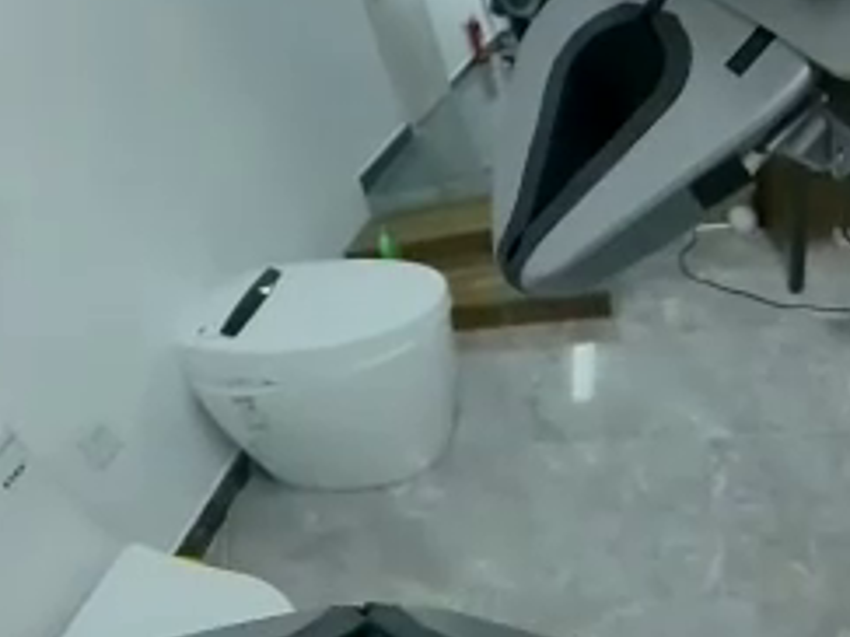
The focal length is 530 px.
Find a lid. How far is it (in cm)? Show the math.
Pixel: (302, 309)
Edge pixels: (202, 317), (446, 293)
Apparent span = sqrt((446 - 202)^2 + (317 - 293)^2) = 245 px
Real span ≈ 58.3 cm
Depth = focal length * real span / apparent span = 530 * 58.3 / 245 = 126.1 cm
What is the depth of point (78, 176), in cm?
110.2
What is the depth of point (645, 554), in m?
0.944
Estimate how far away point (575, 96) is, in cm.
15.9
